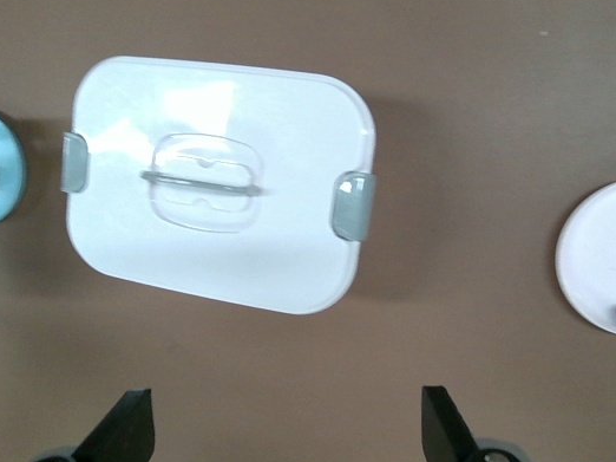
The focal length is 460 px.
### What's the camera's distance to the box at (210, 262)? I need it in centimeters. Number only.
48.4

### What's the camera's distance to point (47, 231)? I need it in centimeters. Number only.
71.3

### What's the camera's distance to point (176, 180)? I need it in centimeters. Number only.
48.2

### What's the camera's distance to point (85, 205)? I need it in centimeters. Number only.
50.9

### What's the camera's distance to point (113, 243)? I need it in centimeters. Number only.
50.9

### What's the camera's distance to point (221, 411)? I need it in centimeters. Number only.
67.5

